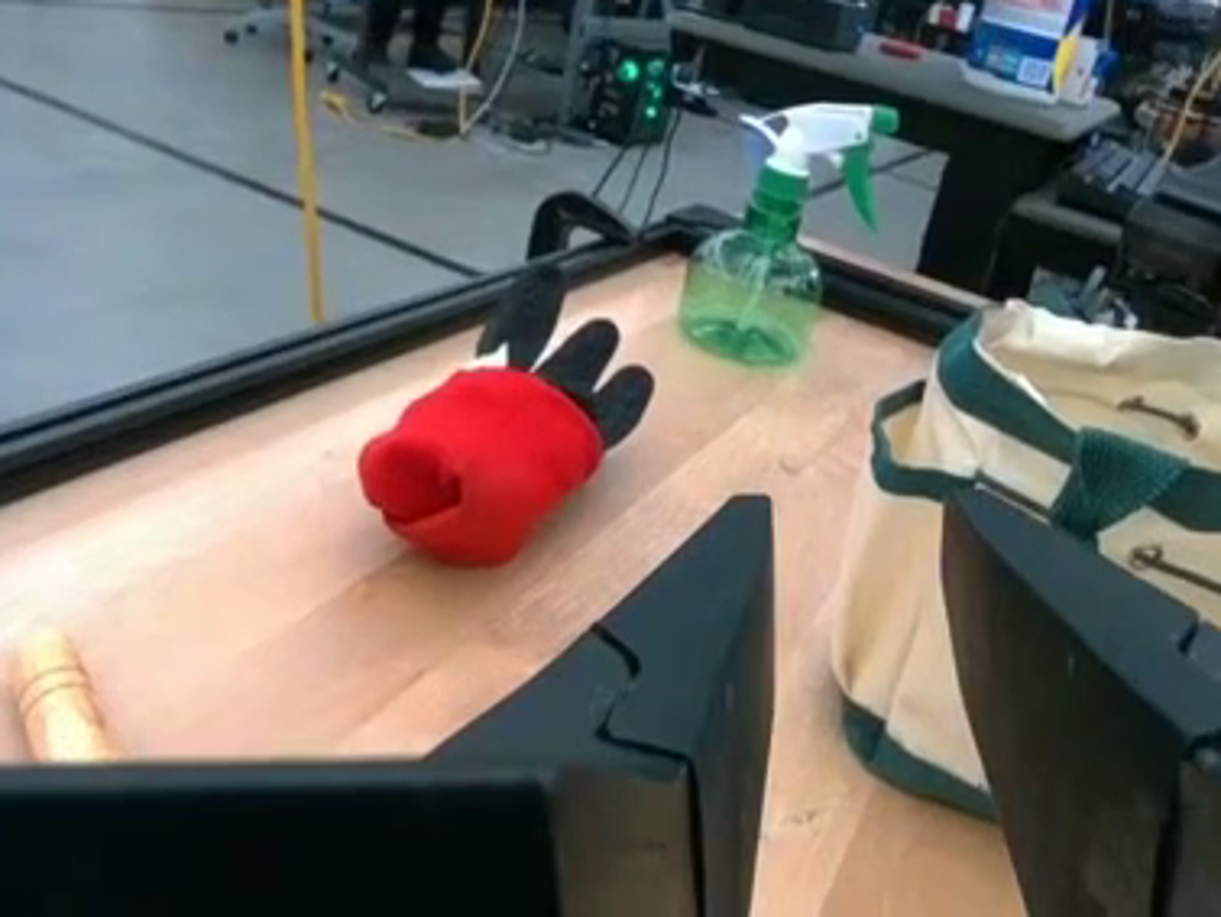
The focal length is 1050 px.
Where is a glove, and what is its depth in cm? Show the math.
Position in the image: (497, 445)
Edges: (451, 377), (575, 491)
Span in pixels = sqrt((575 - 451)^2 + (491 - 377)^2) = 168 px
Actual span ≈ 6.5 cm
Distance = focal length * actual span / span in pixels = 1050 * 6.5 / 168 = 40.6 cm
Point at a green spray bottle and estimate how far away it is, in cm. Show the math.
Position in the image: (756, 280)
Edges: (738, 362), (833, 103)
Span in pixels = sqrt((833 - 738)^2 + (362 - 103)^2) = 276 px
Actual span ≈ 16.6 cm
Distance = focal length * actual span / span in pixels = 1050 * 16.6 / 276 = 63.2 cm
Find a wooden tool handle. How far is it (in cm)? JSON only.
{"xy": [56, 701], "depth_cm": 28.3}
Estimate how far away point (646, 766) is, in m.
0.056
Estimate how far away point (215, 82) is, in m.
4.304
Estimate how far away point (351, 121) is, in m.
4.398
